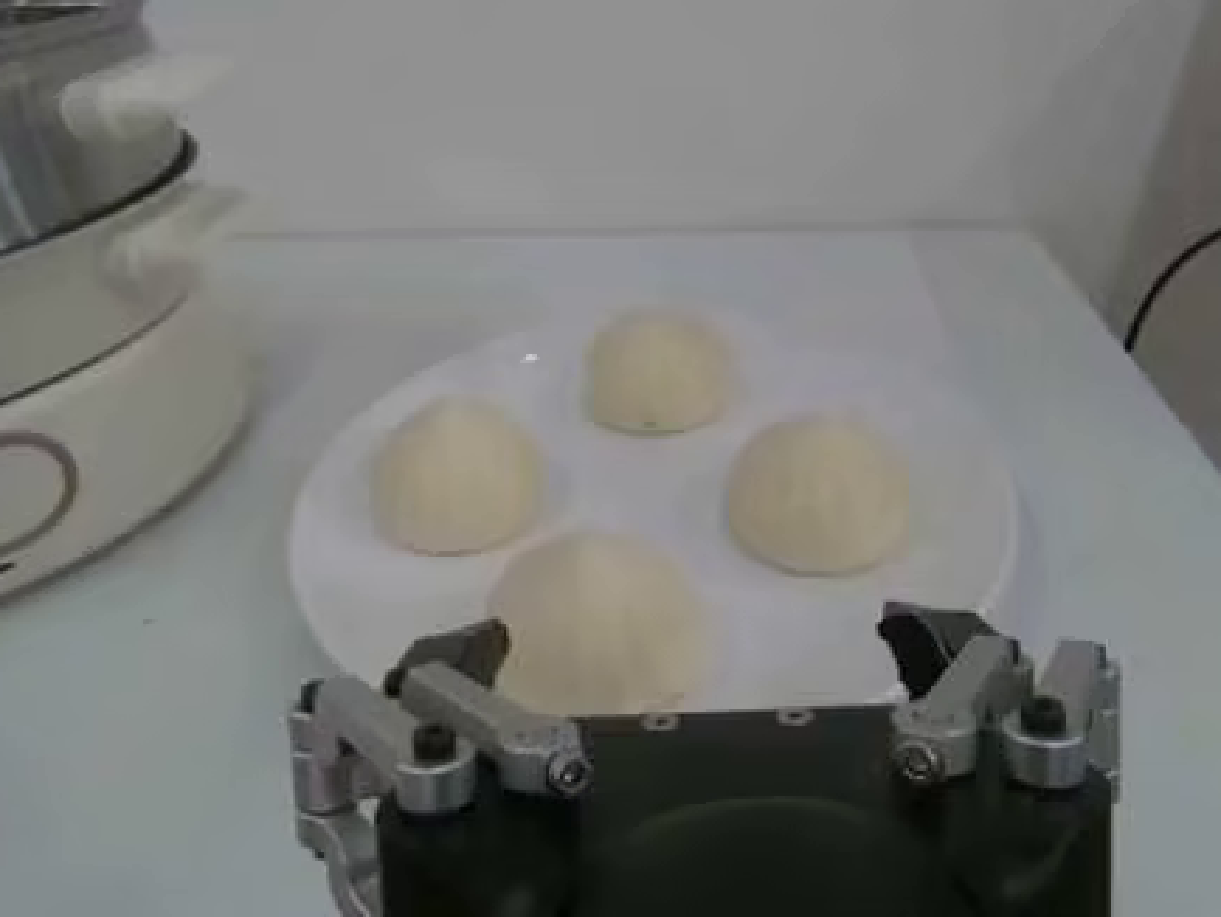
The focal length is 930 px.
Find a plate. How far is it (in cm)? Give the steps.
Position in the image: (628, 485)
Endpoints: (309, 472), (1015, 541)
Size in the image = sqrt((1015 - 309)^2 + (541 - 472)^2) = 709 px
Actual size ≈ 31.4 cm
Distance from the camera = focal length * actual size / size in the image = 930 * 31.4 / 709 = 41.2 cm
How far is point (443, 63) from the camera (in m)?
0.707
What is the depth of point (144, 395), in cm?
42.6
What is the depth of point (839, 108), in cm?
71.0
